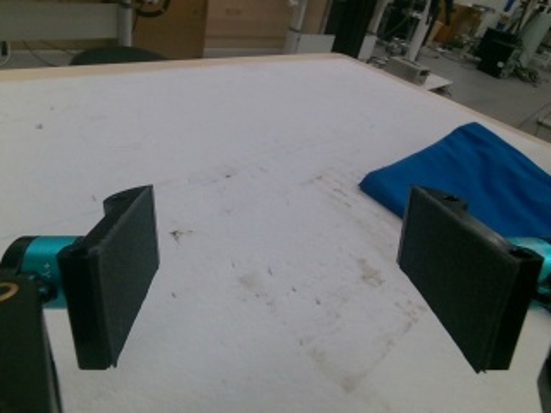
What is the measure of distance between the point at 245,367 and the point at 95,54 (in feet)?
3.710

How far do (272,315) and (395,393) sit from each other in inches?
2.51

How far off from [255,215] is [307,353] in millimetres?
99

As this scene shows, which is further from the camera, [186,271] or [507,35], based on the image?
[507,35]

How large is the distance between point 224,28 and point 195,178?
249.3cm

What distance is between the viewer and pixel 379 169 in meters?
0.314

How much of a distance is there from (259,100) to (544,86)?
493.5 cm

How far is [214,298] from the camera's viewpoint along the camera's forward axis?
7.30 inches

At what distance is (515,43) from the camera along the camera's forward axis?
400.5 cm

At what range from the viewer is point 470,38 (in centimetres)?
436.4

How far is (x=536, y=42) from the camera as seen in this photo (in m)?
4.101

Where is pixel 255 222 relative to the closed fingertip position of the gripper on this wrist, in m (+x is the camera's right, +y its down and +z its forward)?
(-0.014, 0.003, 0.126)

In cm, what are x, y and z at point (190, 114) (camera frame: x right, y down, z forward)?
(-8.0, -8.6, 34.5)

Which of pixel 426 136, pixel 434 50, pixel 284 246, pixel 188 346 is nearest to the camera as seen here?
pixel 188 346

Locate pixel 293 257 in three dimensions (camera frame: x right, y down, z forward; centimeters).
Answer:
(1.0, 3.0, 22.4)

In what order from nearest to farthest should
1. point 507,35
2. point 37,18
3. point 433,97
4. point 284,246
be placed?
point 284,246 → point 433,97 → point 37,18 → point 507,35

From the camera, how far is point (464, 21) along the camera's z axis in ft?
14.151

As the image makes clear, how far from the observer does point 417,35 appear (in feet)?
10.343

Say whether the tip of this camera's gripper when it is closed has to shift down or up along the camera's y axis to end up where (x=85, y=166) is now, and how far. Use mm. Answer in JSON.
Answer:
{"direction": "up", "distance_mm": 35}

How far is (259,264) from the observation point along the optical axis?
0.213 m

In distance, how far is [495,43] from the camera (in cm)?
411.0

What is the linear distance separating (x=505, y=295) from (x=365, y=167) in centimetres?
27.2

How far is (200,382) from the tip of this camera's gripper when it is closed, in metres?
0.081

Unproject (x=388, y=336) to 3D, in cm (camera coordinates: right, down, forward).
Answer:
(5.7, 6.6, 19.4)

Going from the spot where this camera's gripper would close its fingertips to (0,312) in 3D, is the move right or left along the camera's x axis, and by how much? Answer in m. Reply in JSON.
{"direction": "left", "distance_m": 0.045}

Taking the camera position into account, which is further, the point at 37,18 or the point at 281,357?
the point at 37,18

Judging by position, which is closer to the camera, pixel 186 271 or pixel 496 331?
pixel 496 331
